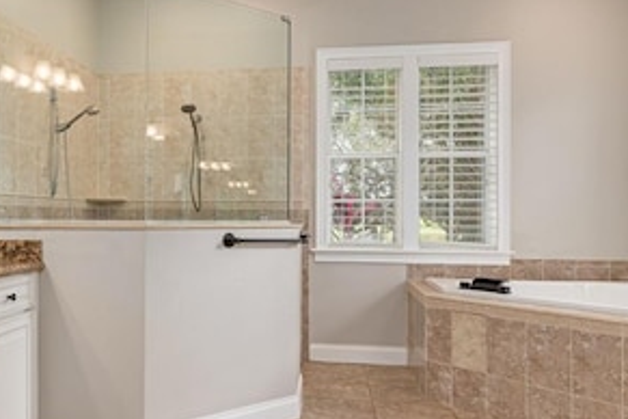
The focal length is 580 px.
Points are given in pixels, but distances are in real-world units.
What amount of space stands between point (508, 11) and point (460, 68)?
19.5 inches

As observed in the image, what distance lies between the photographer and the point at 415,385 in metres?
3.79

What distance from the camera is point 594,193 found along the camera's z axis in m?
4.31

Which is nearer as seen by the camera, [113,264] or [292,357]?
[113,264]

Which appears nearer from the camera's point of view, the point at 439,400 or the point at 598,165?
the point at 439,400

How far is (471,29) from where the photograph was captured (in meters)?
4.33

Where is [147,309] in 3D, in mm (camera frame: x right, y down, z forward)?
(-735, 439, 2429)

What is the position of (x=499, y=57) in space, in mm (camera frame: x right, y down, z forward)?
(1279, -1072, 4318)

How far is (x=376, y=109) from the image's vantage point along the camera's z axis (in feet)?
14.4

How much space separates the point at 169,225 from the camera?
2.56 metres

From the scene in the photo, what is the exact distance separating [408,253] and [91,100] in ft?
7.99

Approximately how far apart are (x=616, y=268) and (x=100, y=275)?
11.6 feet

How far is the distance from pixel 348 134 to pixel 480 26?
1187 mm

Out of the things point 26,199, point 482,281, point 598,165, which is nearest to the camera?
point 26,199

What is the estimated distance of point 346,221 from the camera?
4377 mm

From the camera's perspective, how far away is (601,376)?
2857 millimetres

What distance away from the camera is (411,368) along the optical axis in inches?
166

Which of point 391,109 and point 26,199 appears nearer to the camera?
point 26,199

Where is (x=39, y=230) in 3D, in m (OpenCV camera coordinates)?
(-1.23, 0.09, 2.43)

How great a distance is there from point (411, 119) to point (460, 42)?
64 cm

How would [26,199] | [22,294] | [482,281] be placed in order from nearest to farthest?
1. [22,294]
2. [26,199]
3. [482,281]

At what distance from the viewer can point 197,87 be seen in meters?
3.50

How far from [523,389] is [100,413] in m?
2.12
